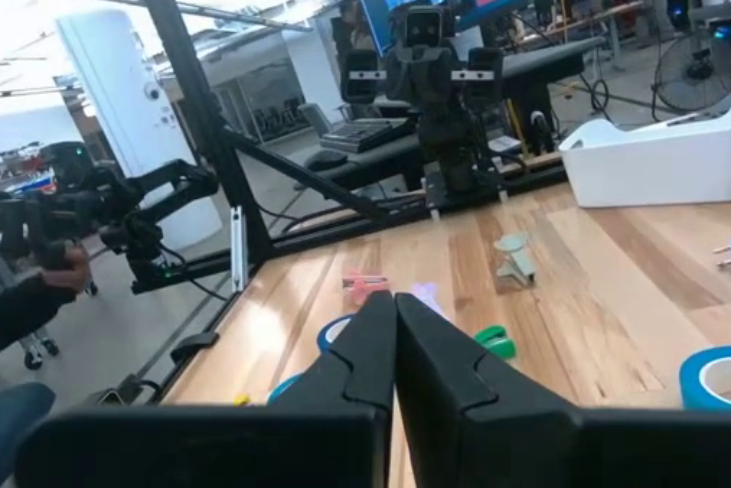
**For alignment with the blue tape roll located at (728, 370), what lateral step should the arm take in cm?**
Right 21.8 cm.

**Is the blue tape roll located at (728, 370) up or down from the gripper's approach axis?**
Down.

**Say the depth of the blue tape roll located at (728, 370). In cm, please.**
About 28.2 cm.

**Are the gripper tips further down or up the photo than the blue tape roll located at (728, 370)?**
Up.

